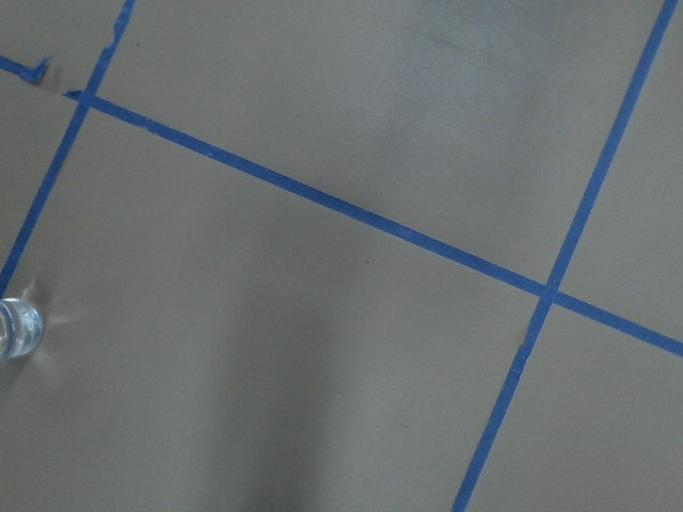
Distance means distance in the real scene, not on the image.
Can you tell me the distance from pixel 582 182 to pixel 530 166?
0.137ft

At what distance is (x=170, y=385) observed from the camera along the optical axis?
39.0cm

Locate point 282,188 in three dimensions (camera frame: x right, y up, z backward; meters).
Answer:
(-0.048, 0.053, -0.394)

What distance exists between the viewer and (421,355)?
1.265 feet

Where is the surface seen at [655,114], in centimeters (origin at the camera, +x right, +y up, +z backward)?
(24.7, 11.0, -38.8)

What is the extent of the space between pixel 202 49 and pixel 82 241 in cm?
18.3

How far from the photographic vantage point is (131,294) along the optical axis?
1.292ft

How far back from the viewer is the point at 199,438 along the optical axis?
388 millimetres

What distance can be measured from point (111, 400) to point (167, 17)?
1.025ft

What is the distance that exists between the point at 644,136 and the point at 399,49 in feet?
0.672

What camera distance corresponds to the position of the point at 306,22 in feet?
1.309

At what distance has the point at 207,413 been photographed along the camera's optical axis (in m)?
0.388

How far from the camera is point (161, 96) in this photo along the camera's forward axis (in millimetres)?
400

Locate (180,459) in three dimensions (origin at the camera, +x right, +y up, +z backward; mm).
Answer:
(-127, -161, -387)

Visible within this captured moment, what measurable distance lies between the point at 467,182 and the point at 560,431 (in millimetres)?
206

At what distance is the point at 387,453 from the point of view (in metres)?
0.383

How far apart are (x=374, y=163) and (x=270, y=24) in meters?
0.142

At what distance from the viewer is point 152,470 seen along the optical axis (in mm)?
388
